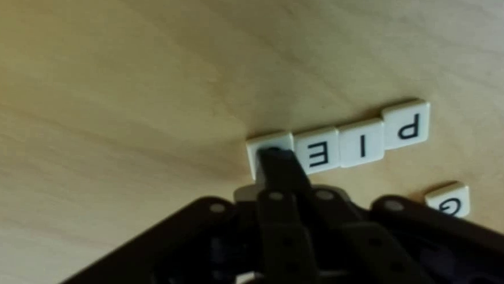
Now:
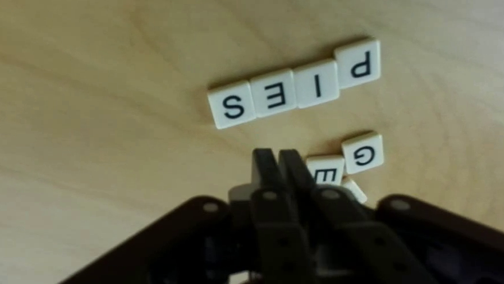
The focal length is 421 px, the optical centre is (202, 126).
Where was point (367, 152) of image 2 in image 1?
[453, 204]
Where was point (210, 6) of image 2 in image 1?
[295, 72]
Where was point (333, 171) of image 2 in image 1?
hidden
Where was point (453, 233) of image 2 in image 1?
on the gripper
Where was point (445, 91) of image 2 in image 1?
out of view
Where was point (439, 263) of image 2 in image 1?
on the gripper
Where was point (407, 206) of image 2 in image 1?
on the gripper
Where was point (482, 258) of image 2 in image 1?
on the gripper
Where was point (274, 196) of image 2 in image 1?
on the gripper
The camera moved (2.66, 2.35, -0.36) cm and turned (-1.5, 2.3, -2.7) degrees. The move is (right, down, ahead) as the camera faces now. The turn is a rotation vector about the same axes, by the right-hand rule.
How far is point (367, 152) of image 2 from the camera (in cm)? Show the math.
Match in image 1: (453, 204)
Lens distortion: small
With the camera's turn undone = (453, 204) rotated by (1.5, -2.3, 2.7) degrees = (426, 202)
Parallax in x = 426 − 367 = 59 px
Pixels from centre = 426 − 202 = 224 px
Depth = (focal length × move right − pixels from centre × move ahead) ÷ parallax = (421 × 2.66 − 224 × (-0.36)) ÷ 59 = (1119.86 − (-80.64)) ÷ 59 = 1200.5 ÷ 59 = 20.3 cm
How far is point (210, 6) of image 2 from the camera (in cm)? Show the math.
Match in image 1: (295, 72)
Lens distortion: small
With the camera's turn undone = (295, 72) rotated by (1.5, -2.3, 2.7) degrees = (280, 65)
Parallax in x = 280 − 210 = 70 px
Pixels from centre = 280 − 202 = 78 px
Depth = (focal length × move right − pixels from centre × move ahead) ÷ parallax = (421 × 2.66 − 78 × (-0.36)) ÷ 70 = (1119.86 − (-28.08)) ÷ 70 = 1147.94 ÷ 70 = 16.4 cm
